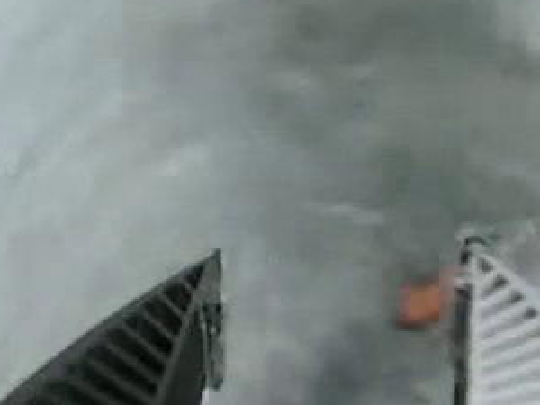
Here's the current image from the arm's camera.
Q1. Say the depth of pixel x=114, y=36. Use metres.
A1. Around 0.259m

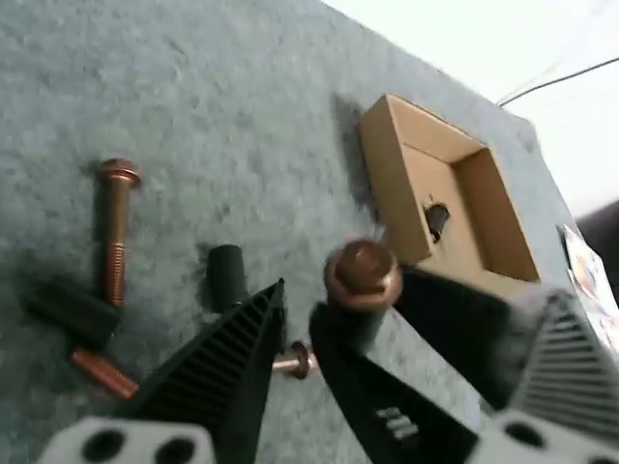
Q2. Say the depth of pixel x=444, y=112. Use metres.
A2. Around 0.552m

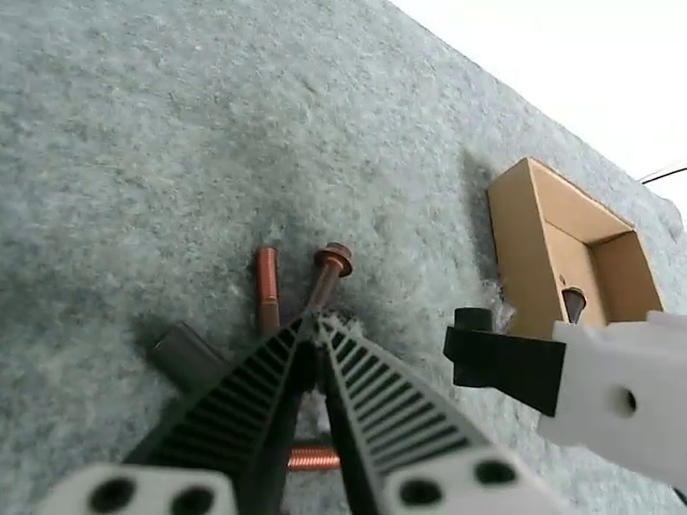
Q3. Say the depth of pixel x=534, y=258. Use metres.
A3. Around 0.322m

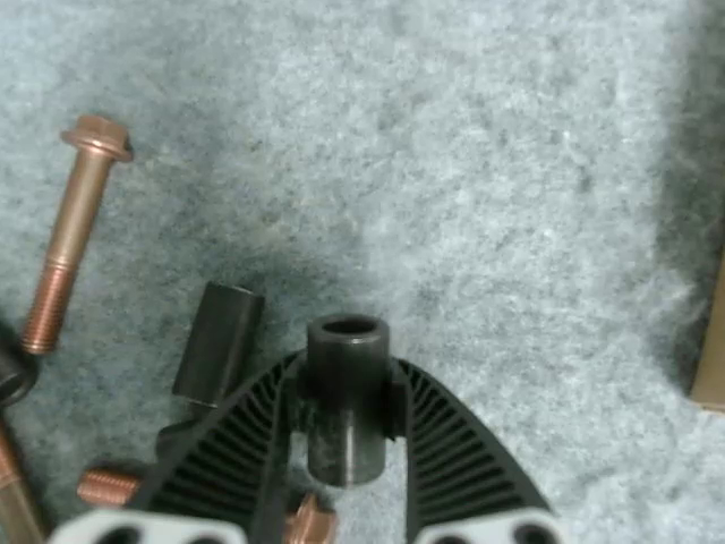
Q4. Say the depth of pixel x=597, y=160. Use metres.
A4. Around 0.159m

